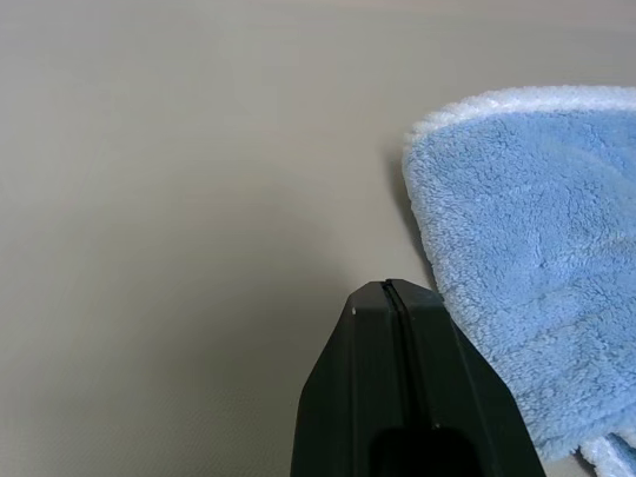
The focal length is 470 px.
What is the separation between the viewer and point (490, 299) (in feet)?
0.368

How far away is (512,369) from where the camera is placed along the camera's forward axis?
102 millimetres

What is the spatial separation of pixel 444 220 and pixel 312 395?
0.081m

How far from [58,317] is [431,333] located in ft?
0.306

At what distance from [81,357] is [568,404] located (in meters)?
0.111

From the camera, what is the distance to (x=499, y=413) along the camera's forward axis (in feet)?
0.196

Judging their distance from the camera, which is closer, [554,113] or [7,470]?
[7,470]

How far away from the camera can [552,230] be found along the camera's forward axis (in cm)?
12.9

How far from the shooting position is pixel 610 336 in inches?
4.23

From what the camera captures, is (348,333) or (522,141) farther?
(522,141)

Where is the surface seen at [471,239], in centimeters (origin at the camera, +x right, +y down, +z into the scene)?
(4.2, 0.0, 12.5)

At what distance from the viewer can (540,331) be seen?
0.107m

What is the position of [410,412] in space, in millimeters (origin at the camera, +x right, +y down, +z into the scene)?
(12, 23, 60)

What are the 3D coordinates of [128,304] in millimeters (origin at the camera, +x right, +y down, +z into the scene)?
(-48, 17, 120)

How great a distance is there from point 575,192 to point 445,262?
49 mm

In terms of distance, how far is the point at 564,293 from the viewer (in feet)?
0.376

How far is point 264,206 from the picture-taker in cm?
14.8

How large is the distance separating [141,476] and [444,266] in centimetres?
8.6

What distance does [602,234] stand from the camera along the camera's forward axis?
12.9 centimetres

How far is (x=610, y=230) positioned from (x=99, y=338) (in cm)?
14.1

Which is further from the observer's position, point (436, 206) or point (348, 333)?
point (436, 206)
